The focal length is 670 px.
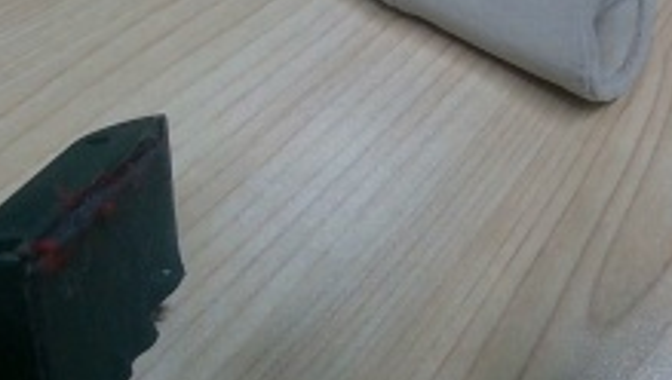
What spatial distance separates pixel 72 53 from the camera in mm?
163

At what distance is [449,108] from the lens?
0.155 m

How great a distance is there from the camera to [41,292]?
0.215 feet

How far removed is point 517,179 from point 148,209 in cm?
8.4

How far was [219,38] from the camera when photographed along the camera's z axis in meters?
0.167

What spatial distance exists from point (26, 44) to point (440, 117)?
102 mm

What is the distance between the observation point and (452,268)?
131 mm

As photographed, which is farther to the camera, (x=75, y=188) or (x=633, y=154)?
(x=633, y=154)

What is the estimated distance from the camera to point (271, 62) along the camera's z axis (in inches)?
6.42

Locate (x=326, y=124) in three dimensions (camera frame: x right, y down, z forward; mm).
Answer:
(-2, -15, 152)

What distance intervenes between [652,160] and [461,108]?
0.147 feet

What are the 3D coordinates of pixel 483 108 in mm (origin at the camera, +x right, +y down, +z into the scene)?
(35, -19, 155)

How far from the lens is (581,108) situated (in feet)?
0.512

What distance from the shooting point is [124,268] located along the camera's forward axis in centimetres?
8.2

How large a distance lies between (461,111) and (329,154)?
0.034 metres

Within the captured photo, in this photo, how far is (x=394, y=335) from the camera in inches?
4.85

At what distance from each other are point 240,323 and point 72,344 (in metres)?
0.055

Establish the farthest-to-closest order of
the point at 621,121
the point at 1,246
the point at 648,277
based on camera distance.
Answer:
the point at 621,121
the point at 648,277
the point at 1,246

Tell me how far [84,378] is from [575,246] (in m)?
0.097

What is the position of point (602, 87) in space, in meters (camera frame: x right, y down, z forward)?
(0.066, -0.025, 0.159)

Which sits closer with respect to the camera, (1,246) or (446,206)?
(1,246)

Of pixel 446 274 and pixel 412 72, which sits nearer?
pixel 446 274

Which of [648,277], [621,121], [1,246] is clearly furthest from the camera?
[621,121]
